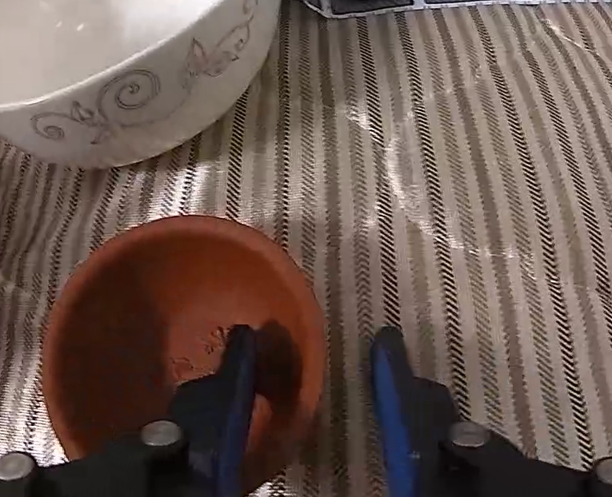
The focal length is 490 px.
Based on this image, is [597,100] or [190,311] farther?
[597,100]

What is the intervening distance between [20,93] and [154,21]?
6.3cm

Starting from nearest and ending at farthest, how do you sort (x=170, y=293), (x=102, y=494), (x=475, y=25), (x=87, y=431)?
1. (x=102, y=494)
2. (x=87, y=431)
3. (x=170, y=293)
4. (x=475, y=25)

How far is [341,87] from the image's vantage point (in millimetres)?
172

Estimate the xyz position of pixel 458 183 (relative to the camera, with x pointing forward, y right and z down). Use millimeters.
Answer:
(149, 48, -20)

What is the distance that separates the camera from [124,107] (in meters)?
0.118

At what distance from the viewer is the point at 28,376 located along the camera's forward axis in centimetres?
14.1

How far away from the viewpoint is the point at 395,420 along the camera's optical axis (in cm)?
8.9

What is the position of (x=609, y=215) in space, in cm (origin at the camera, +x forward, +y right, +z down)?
(13.5, 9.6, -0.9)

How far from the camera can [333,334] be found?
0.134 metres

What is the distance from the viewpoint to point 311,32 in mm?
187

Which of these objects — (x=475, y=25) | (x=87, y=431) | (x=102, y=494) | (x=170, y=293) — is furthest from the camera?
(x=475, y=25)

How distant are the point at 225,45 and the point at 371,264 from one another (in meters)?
0.074

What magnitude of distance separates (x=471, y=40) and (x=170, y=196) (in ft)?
0.426

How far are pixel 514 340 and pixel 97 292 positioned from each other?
0.112m

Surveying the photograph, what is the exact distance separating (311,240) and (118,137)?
0.064 m

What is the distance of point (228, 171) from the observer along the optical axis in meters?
0.163

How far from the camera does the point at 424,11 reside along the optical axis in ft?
0.606

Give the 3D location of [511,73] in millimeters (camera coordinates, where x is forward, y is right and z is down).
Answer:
(165, 77, -65)

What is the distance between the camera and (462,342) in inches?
5.01

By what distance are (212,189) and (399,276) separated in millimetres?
68

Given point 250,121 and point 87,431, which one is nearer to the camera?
point 87,431

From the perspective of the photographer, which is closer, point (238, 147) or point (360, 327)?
point (360, 327)
